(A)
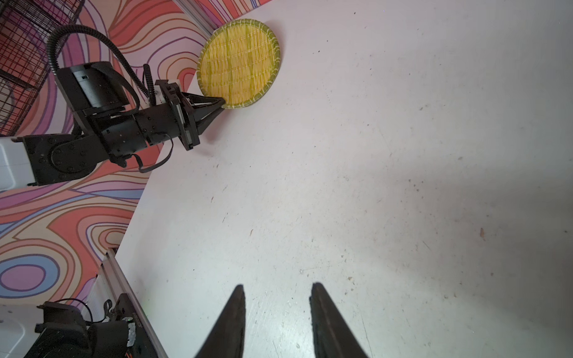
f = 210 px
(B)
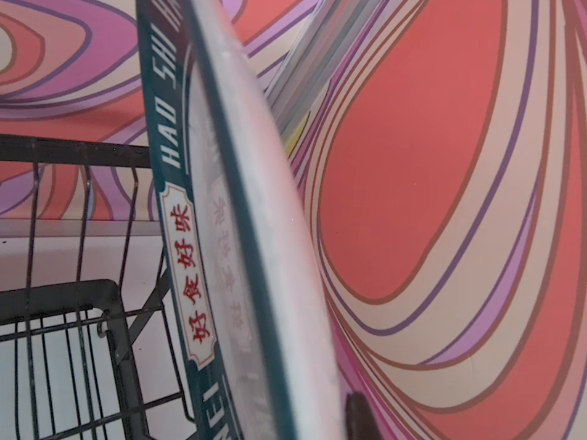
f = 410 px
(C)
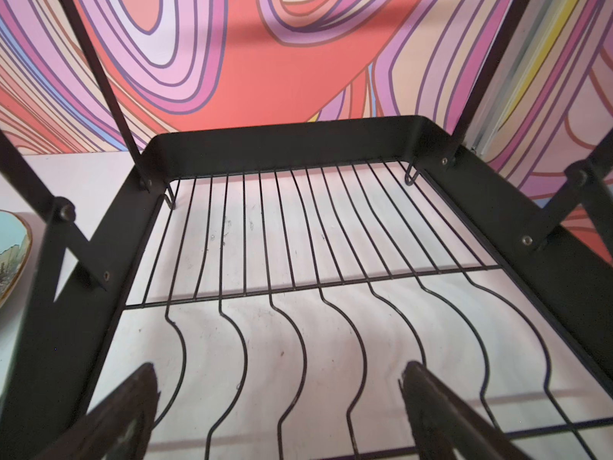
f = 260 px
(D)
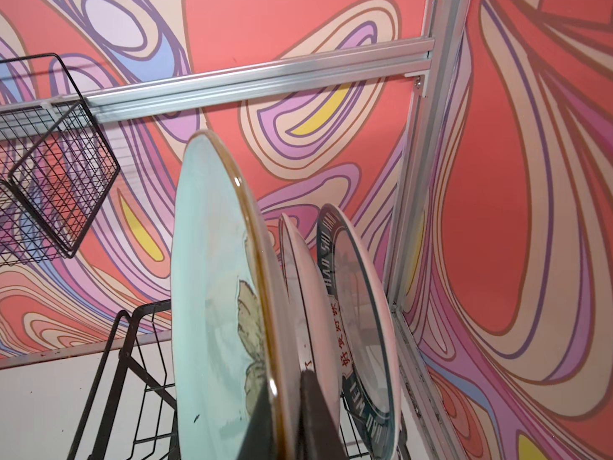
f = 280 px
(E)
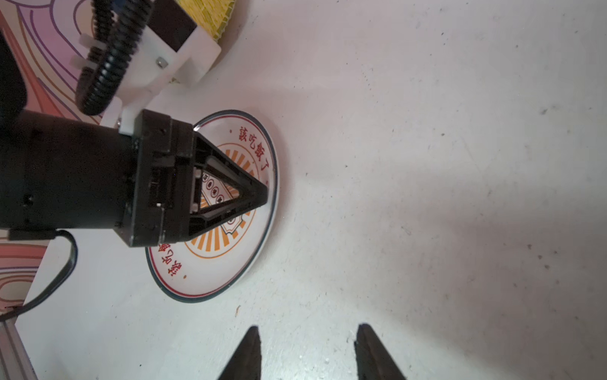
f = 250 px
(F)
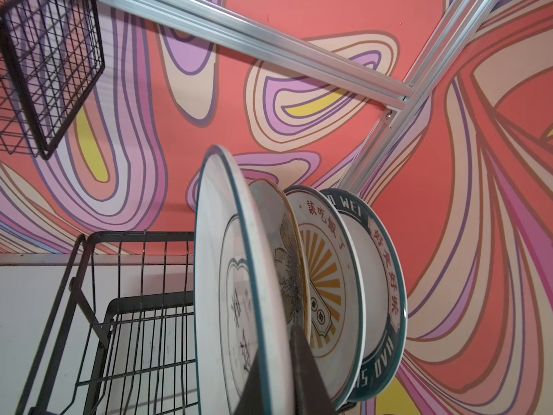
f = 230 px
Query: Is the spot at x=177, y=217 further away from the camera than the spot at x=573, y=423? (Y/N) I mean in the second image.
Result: N
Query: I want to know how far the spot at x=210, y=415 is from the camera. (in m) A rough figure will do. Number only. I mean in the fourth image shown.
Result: 0.17
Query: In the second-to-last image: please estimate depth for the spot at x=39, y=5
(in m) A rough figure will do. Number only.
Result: 0.44
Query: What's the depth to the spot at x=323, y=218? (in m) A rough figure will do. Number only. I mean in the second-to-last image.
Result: 0.20
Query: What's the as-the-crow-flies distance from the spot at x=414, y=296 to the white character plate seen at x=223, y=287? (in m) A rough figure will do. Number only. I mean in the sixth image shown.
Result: 0.31
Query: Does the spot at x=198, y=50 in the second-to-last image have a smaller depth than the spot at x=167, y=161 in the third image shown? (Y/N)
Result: Y
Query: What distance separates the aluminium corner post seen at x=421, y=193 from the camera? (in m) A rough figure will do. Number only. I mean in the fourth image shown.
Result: 0.47
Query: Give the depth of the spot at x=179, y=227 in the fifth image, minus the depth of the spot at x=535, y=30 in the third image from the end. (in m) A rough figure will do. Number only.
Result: -0.09
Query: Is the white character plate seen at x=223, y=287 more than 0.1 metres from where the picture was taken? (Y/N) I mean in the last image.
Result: Y
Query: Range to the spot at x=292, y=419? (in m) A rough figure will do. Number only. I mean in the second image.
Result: 0.06
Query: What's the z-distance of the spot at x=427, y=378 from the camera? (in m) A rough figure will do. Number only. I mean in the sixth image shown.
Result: 0.32
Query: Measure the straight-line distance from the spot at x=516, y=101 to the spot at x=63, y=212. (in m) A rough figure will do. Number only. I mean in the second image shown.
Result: 0.47
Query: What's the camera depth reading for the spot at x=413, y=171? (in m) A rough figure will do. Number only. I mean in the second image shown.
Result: 0.32
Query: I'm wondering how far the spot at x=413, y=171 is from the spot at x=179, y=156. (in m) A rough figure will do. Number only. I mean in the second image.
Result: 0.21
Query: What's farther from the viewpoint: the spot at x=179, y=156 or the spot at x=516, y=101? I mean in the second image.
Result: spot at x=516, y=101
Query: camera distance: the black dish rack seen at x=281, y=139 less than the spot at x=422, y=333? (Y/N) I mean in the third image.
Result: N
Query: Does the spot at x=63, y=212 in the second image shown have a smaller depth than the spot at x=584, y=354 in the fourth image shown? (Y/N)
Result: N
